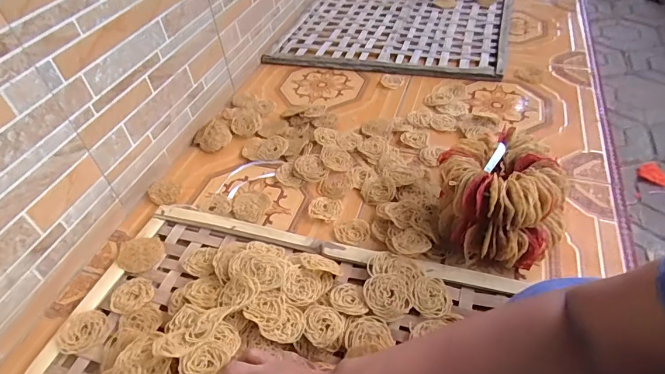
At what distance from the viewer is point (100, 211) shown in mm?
673

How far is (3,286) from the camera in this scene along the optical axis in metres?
0.539

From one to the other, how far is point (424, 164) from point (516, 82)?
32.2cm

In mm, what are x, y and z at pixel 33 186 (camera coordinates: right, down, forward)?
(-403, -1, 562)

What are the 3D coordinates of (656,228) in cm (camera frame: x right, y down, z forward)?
(56.6, 7.3, 72.9)

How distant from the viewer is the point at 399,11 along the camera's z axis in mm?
1153

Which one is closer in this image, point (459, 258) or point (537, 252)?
point (537, 252)

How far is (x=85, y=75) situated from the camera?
61.1 cm

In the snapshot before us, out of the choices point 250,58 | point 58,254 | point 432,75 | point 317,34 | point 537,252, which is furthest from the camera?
point 317,34

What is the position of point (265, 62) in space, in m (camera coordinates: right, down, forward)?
(-0.169, -0.315, 1.054)

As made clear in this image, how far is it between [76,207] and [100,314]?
17.3 centimetres

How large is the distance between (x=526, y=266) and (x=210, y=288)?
1.424 feet

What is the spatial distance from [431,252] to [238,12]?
693 mm

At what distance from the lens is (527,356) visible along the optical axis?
0.346 m

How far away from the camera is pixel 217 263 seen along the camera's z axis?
59.4 cm

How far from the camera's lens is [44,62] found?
21.69 inches

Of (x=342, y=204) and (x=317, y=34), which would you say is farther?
(x=317, y=34)

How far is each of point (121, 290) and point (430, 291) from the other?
1.415ft

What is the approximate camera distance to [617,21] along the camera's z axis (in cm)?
117.1

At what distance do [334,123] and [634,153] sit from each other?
611 mm

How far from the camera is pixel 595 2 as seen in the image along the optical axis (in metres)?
1.195

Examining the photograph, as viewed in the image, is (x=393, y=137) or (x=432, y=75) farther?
(x=432, y=75)

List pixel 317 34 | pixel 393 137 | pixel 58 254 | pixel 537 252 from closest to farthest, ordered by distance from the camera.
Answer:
pixel 537 252 → pixel 58 254 → pixel 393 137 → pixel 317 34
